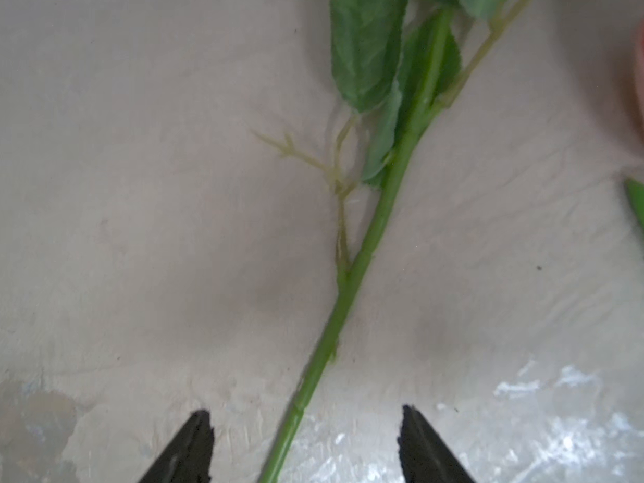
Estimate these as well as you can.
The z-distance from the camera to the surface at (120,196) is 0.131 m.
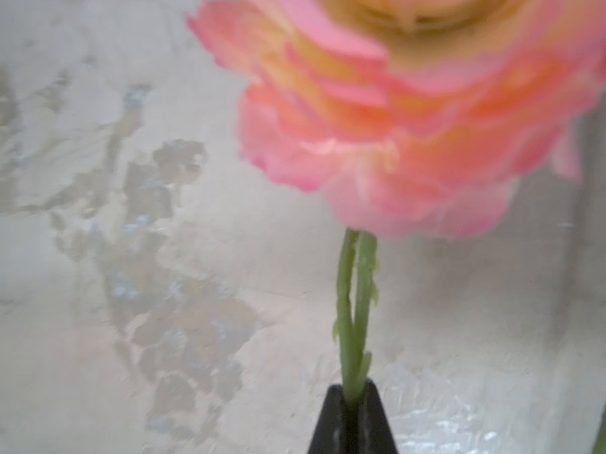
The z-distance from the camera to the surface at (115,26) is 0.224 m.
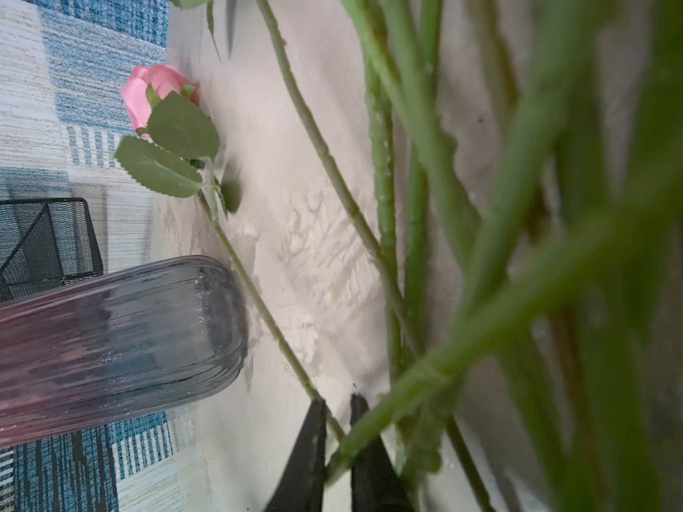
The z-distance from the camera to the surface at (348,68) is 0.106 m.
